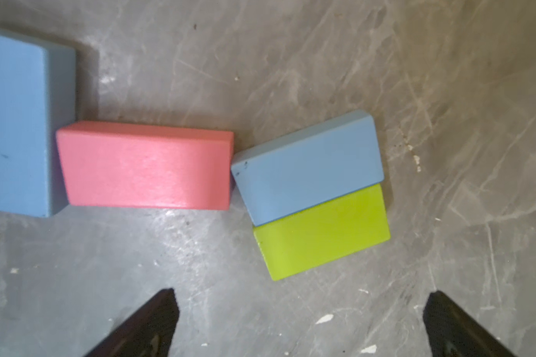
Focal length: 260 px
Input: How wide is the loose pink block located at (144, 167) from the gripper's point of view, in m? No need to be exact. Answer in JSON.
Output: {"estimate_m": 0.03}
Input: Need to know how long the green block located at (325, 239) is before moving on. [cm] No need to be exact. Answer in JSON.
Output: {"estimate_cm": 6}
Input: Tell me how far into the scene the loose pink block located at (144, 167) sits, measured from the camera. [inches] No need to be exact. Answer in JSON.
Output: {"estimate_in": 4}
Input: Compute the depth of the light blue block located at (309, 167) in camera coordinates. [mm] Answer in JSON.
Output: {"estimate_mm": 108}
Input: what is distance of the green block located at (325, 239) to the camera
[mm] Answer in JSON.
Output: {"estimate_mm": 121}
